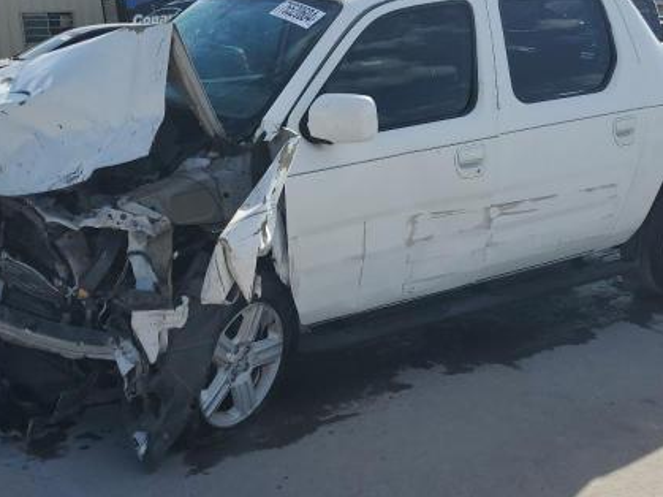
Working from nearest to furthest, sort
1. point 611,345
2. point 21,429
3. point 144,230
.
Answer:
point 144,230, point 21,429, point 611,345

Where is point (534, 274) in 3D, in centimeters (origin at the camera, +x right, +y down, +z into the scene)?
(121, 16, 482)

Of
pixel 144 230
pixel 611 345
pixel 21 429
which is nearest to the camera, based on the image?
pixel 144 230

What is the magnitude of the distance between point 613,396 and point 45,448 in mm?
2836

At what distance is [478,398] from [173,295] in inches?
69.8

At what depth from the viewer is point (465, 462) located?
11.7 feet

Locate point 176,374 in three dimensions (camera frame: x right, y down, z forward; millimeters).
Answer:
(-646, 523, 3311)

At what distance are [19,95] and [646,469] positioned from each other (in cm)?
317

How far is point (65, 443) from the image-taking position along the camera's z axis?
3.68 metres

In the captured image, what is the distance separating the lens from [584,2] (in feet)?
15.5

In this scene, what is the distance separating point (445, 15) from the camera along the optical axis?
4.09 metres

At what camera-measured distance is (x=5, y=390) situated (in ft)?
12.3

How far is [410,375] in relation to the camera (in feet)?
14.5

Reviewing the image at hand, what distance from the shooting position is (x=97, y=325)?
10.8 feet

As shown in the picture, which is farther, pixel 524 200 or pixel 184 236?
pixel 524 200

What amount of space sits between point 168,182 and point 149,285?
1.45ft

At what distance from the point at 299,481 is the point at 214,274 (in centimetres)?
101

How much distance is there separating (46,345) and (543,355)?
280cm

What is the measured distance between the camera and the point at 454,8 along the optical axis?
4111 mm

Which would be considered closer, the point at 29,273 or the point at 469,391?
the point at 29,273

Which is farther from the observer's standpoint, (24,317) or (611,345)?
(611,345)

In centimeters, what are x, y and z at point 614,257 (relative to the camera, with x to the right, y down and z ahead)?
(185, 6, 525)

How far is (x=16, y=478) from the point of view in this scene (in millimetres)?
3382
